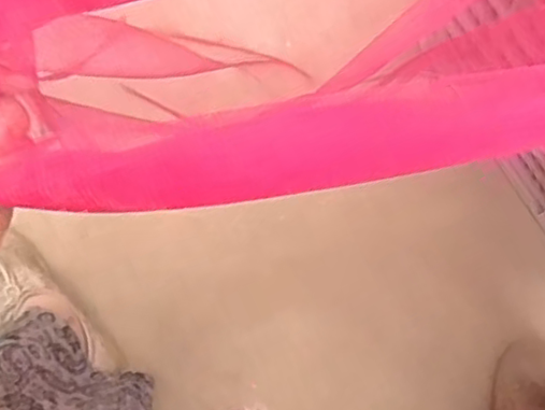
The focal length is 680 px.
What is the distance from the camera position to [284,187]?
0.293m

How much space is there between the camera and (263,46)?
90.4 cm

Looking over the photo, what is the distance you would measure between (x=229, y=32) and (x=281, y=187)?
0.656 meters

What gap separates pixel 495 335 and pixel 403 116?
21.64 inches

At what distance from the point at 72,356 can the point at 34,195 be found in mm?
430

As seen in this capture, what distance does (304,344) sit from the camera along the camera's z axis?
0.781 metres

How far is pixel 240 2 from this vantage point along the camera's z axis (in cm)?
90.9

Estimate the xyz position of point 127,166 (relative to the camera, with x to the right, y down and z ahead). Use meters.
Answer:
(-0.062, -0.017, 0.295)

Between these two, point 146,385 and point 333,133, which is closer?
point 333,133

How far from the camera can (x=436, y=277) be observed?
75.8 cm

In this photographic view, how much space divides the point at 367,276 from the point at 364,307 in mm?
36

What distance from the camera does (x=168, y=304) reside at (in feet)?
2.626

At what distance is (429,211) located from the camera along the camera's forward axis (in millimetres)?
761

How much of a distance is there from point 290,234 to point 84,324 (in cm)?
24.9

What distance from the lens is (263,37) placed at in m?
0.905

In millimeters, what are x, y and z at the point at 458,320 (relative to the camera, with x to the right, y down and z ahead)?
(210, 129, 753)

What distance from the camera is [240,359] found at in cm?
78.8

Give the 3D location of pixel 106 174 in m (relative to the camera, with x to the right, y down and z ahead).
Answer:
(-0.071, -0.013, 0.296)

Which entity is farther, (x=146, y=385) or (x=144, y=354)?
(x=144, y=354)

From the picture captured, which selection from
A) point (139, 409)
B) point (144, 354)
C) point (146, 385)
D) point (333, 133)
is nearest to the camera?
point (333, 133)

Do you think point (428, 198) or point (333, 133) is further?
point (428, 198)

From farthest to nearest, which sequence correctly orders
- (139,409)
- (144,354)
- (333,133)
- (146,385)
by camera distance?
1. (144,354)
2. (146,385)
3. (139,409)
4. (333,133)

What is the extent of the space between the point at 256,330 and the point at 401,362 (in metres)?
0.170
